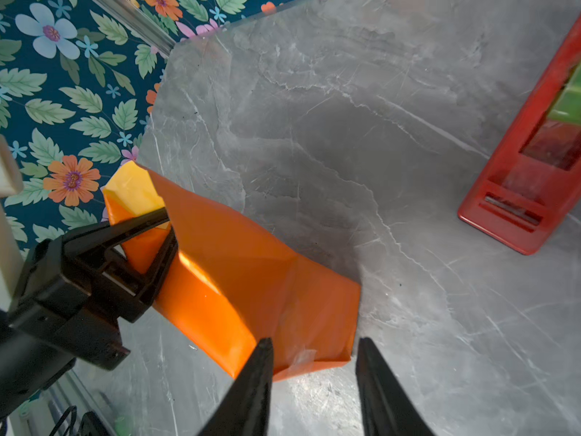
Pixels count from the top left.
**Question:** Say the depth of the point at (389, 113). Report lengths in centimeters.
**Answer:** Depth: 27.1 centimeters.

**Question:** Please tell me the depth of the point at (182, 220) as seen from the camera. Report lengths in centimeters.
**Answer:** 11.7 centimeters from the camera.

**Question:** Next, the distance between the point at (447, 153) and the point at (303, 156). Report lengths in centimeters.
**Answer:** Straight line: 17.3 centimeters.

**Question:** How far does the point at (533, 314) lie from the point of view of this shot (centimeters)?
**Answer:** Maybe 17.3 centimeters.

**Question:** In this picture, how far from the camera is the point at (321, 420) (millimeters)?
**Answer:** Roughly 251 millimeters.

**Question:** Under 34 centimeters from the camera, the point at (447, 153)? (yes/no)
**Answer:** yes

